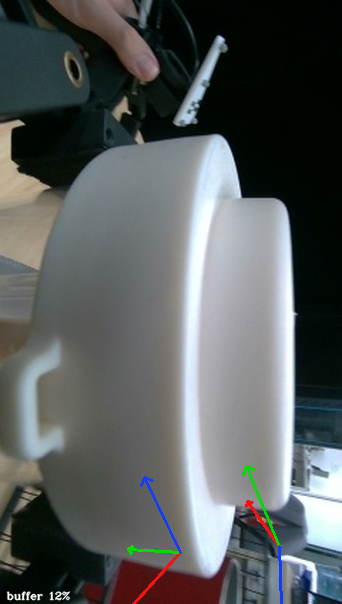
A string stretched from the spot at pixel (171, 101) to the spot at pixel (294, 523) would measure 3.80 m.
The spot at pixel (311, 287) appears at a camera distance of 1.45 m.
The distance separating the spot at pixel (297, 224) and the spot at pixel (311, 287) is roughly 0.37 m.
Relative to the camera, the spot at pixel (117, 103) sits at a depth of 0.27 m.
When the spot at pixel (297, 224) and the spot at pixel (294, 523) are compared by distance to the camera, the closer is the spot at pixel (297, 224).
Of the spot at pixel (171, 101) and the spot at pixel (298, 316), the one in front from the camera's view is the spot at pixel (171, 101).
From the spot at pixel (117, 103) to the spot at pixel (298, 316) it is 1.42 m.
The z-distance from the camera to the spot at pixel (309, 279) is 1.42 m.
